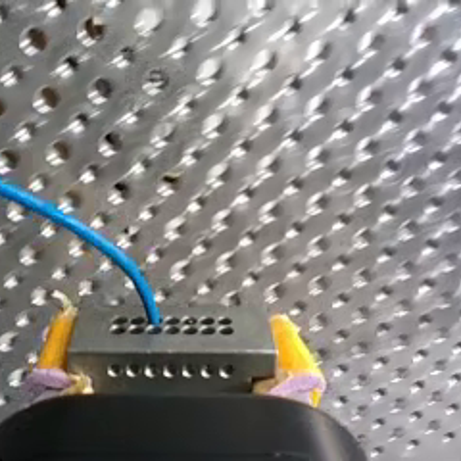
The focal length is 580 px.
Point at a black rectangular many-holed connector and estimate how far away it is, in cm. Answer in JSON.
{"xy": [204, 352], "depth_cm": 11.4}
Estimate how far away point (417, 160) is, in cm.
23.8
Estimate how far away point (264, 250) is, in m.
0.25
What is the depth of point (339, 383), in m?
0.29
